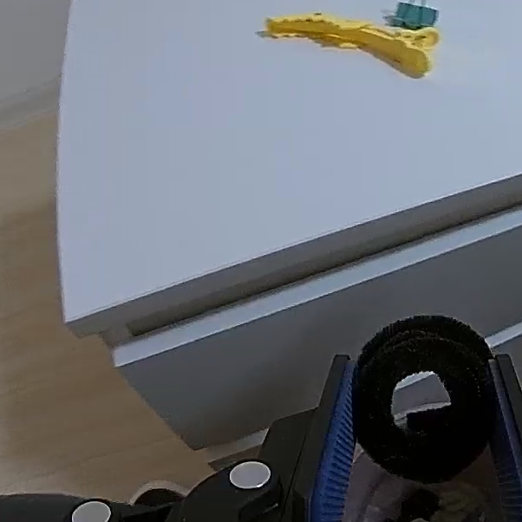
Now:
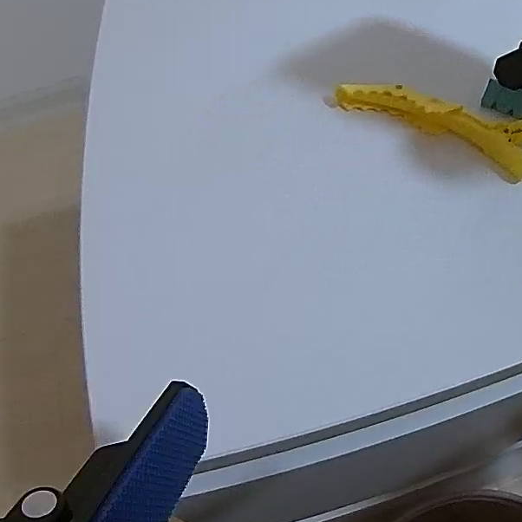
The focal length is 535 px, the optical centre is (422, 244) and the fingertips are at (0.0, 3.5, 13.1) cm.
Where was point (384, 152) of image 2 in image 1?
[309, 68]
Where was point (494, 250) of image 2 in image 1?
[398, 127]
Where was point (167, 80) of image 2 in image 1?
[130, 34]
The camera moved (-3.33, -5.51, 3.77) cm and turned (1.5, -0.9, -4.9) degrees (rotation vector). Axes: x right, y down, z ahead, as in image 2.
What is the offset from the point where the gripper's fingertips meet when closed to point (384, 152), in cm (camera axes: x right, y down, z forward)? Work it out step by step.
Match in image 1: (309, 68)
Lens distortion: too large to triangulate
Depth ≈ 25.0 cm
Right of the camera = (x − centre x) × depth ÷ focal length = (384 − 422) × 25.0 ÷ 535 = -1.8 cm
Down from the camera = (y − centre y) × depth ÷ focal length = (152 − 244) × 25.0 ÷ 535 = -4.3 cm
Offset = (right, down, depth) − fingertips = (-1.8, -4.3, 25.0) − (0.0, 3.5, 13.1) = (-1.8, -7.8, 11.9) cm
Would closing now pinch that exact spot? no
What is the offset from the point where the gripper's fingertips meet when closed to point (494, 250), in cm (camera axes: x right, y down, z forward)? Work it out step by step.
Match in image 1: (398, 127)
Lens distortion: small
Without the rotation = (398, 127) rotated by (-1.5, 0.9, 4.9) degrees = (416, 140)
Parallax in y = 140 − 250 = -110 px
Pixels from centre = 140 − 244 = -104 px
Depth = (focal length × move down − pixels from centre × move ahead) ÷ parallax = (535 × (-5.51) − (-104) × 3.77) ÷ (-110) = (-2947.85 − (-392.08)) ÷ (-110) = -2555.77 ÷ (-110) = 23.2 cm
Right of the camera = (x − centre x) × depth ÷ focal length = (494 − 422) × 23.2 ÷ 535 = 3.1 cm
Down from the camera = (y − centre y) × depth ÷ focal length = (250 − 244) × 23.2 ÷ 535 = 0.3 cm
Offset = (right, down, depth) − fingertips = (3.1, 0.3, 23.2) − (0.0, 3.5, 13.1) = (3.1, -3.2, 10.1) cm
Would closing now pinch that exact spot? no
